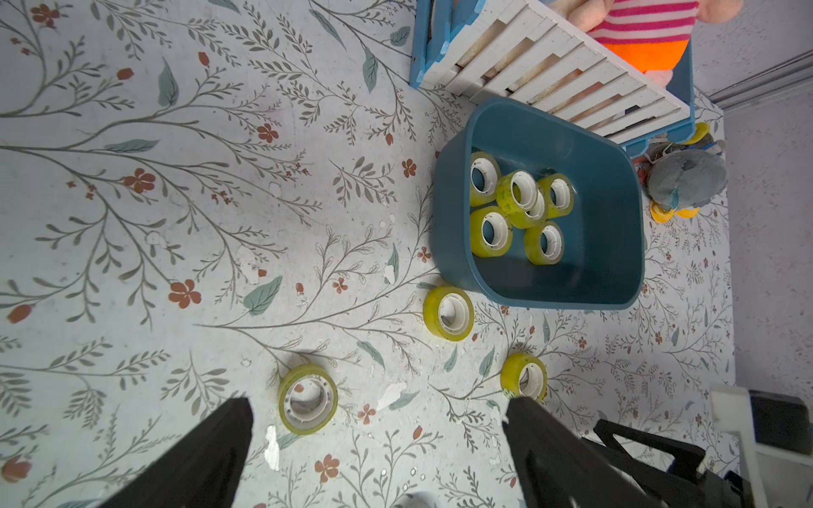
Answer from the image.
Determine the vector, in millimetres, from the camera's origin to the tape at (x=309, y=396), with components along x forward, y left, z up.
(226, 61, -107)
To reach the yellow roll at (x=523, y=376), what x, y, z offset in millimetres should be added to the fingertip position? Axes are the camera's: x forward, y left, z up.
(227, -155, -82)
